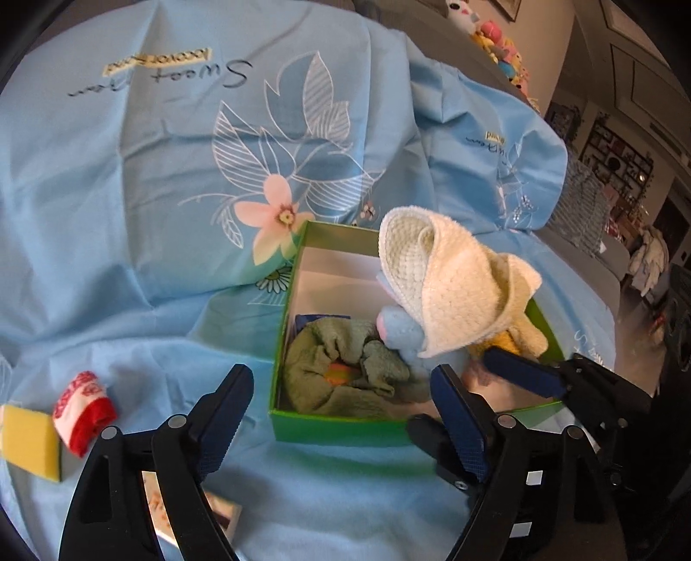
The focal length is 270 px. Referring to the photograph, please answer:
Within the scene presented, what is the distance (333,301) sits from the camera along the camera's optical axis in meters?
0.286

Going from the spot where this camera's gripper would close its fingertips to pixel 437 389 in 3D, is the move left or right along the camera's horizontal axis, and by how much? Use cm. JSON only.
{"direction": "right", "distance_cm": 4.0}

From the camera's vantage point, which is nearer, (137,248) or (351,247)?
(137,248)

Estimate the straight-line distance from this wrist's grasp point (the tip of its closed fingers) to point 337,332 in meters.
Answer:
0.065

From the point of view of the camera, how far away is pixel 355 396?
0.170 m

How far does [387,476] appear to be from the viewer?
0.168 m

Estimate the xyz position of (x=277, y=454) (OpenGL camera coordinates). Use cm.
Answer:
(-4.9, -11.9, -16.9)

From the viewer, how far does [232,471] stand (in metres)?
0.151

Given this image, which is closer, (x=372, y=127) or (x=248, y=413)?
(x=248, y=413)

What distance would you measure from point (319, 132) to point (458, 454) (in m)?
0.271

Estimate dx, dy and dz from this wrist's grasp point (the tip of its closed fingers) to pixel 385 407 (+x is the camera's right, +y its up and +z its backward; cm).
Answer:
(2.9, -4.3, -3.8)

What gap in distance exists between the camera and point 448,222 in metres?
0.150

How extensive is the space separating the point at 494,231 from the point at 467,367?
0.505 meters

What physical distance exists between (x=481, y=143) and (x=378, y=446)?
0.466 meters

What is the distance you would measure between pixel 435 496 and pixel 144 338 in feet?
0.933

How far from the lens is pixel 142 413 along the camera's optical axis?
0.526 ft

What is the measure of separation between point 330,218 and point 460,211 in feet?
1.027

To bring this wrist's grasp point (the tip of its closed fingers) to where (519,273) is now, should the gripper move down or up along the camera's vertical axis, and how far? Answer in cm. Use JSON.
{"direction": "up", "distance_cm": 5.0}

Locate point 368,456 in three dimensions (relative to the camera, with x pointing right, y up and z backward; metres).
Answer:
(0.020, -0.126, -0.179)

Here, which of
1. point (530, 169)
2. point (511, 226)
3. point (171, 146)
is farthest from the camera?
point (511, 226)

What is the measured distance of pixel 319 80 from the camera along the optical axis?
19.7 cm

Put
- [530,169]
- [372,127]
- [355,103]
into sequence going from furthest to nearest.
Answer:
[530,169], [372,127], [355,103]

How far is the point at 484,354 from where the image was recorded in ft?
0.483

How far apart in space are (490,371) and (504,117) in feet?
1.981

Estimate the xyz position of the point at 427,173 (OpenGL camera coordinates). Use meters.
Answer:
(0.135, 0.193, -0.376)

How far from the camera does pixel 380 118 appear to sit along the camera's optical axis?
24.8 cm

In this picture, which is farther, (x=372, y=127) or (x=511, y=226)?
(x=511, y=226)
